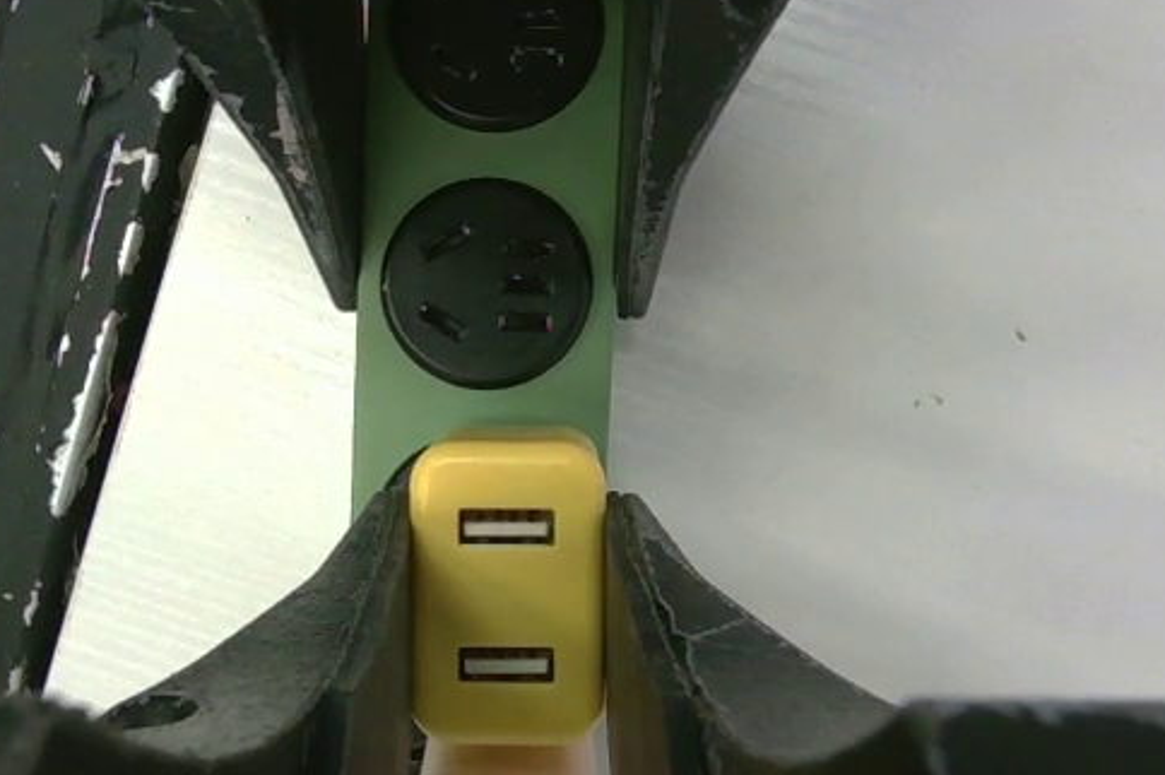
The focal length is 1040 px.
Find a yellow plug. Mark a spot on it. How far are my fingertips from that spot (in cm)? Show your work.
Where the fingertips would meet: pixel (510, 510), depth ≈ 15.0 cm
Yellow plug: pixel (509, 484), depth ≈ 13.3 cm
Ahead = object depth - fingertip depth = 13.3 - 15.0 = -1.7 cm
Right of the fingertips ≈ 0.0 cm
Down from the fingertips ≈ -0.5 cm
Distance = √(ahead² + right² + down²) = √((-1.7)² + 0.0² + (-0.5)²) = 1.8 cm
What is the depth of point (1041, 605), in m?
0.216
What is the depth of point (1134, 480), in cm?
21.2
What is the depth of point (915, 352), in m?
0.212
